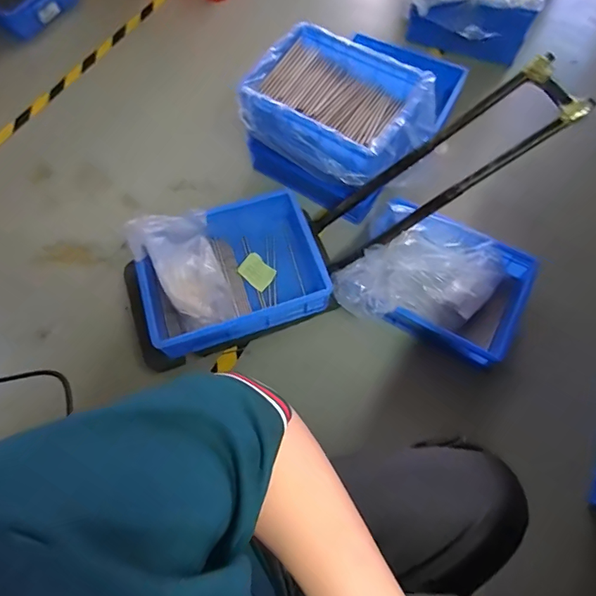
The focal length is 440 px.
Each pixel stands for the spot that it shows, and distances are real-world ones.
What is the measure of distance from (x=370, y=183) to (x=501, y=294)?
458 mm

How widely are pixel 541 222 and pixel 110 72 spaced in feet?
5.020

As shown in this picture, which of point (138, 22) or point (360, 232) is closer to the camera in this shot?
point (360, 232)

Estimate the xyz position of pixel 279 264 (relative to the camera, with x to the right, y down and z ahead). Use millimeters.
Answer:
(-47, -85, 1092)

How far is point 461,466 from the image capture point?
50.6 cm

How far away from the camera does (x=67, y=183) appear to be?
1355 mm

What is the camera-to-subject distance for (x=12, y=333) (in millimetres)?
1156

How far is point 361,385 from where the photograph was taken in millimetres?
1120

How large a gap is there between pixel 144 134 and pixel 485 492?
1.438 metres

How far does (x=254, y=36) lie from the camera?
1519 mm

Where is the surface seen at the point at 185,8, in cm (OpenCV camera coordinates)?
(-41.8, -107.5, 157.9)

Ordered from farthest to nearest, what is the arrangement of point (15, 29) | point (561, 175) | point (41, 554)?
point (15, 29) → point (561, 175) → point (41, 554)

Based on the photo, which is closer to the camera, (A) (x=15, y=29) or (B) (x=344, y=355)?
(B) (x=344, y=355)

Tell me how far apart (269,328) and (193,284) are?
22.1 centimetres

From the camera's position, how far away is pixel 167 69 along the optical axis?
60.85 inches

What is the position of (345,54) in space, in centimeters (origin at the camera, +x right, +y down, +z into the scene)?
(12.6, -64.0, 112.3)

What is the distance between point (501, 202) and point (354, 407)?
82.7 centimetres

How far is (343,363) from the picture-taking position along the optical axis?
1140mm

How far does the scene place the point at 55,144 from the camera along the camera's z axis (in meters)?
1.371

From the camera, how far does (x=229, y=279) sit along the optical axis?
1091mm

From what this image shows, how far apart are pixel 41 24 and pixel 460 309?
168.8 centimetres

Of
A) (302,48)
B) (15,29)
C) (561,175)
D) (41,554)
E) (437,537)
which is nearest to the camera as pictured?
(41,554)

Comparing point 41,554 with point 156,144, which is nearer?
point 41,554
